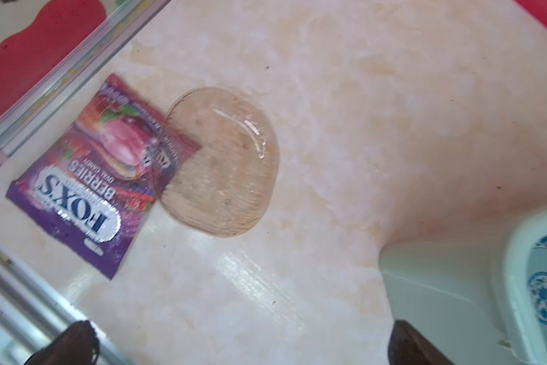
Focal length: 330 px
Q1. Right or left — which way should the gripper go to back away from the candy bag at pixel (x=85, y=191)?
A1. Right.

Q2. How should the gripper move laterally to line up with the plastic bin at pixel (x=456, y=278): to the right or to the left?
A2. Right.

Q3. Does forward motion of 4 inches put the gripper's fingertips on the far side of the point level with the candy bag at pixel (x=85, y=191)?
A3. No.

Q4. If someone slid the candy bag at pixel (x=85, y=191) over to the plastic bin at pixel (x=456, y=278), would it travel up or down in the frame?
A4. Down.

